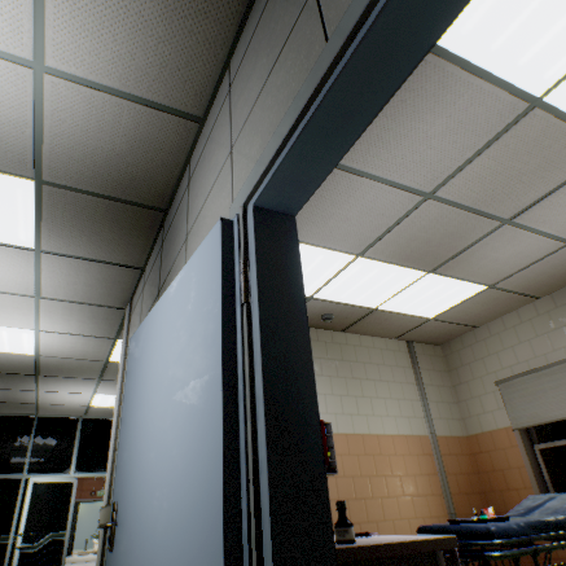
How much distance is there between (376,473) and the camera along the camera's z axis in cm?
534

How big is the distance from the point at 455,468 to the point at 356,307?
2.76 meters

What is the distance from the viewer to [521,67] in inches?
104

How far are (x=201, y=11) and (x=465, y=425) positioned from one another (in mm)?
6389

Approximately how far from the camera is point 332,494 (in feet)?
16.2

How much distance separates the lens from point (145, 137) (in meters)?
2.82

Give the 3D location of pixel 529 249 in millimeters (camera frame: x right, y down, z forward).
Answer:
(2614, -361, 4555)

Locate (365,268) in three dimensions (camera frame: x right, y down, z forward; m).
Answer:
(0.90, -0.16, 4.63)

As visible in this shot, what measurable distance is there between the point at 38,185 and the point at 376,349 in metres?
4.94

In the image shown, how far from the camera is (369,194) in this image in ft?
11.7

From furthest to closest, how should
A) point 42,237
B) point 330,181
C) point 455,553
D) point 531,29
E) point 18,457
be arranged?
point 18,457
point 42,237
point 330,181
point 531,29
point 455,553

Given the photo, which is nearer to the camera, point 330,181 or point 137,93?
point 137,93

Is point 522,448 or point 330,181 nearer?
point 330,181

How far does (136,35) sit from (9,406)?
28.7 feet

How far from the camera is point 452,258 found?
4608mm

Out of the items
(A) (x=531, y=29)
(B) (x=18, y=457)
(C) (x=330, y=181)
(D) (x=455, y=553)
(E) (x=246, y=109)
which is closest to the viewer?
(D) (x=455, y=553)

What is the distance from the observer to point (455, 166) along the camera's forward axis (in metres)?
3.35

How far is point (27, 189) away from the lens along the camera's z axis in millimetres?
3141

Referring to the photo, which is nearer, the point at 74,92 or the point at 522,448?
the point at 74,92

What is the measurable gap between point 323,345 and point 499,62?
407cm

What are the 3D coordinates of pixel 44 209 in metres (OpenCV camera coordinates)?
(-1.98, -0.61, 3.35)

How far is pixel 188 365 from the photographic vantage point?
1.67 meters

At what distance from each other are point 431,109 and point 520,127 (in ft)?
2.40
